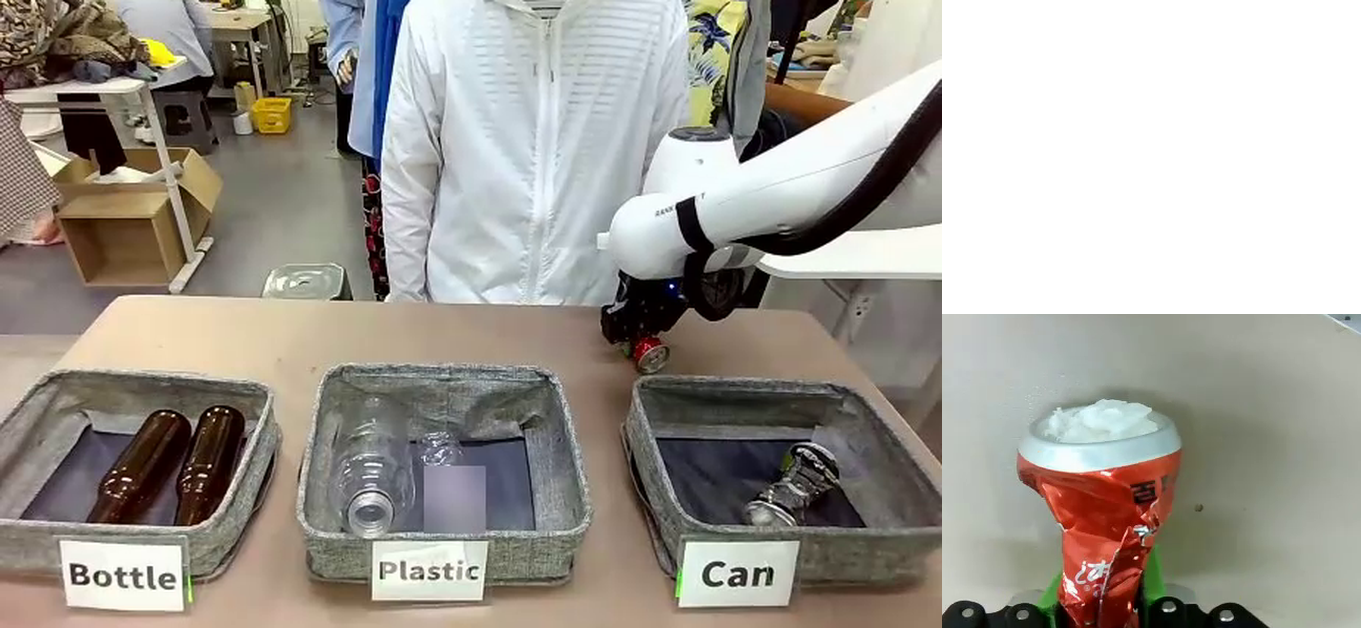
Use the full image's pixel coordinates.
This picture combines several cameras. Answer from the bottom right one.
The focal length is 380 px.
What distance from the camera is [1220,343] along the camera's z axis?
0.482ft

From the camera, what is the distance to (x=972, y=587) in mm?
162

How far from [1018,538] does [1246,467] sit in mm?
105

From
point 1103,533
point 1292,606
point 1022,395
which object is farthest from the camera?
point 1292,606

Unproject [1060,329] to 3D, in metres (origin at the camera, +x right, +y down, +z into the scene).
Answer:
(-0.034, -0.055, 0.136)

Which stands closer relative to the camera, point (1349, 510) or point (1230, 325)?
point (1230, 325)

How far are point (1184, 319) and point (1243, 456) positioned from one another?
0.207ft

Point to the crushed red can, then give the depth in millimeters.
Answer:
(1103, 548), 106 millimeters

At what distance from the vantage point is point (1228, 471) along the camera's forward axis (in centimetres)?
16.3

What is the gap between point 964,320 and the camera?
12.9 centimetres

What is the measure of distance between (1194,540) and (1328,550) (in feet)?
0.255

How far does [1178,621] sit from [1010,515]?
0.296 feet

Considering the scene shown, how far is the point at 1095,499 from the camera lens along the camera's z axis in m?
0.102

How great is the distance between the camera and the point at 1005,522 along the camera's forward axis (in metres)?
0.155

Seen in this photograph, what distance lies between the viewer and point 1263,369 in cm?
15.3

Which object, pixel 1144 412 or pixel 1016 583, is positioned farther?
pixel 1016 583

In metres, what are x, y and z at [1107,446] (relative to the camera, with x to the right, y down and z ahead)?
(-0.012, -0.006, 0.099)

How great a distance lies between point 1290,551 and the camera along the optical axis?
0.181 metres
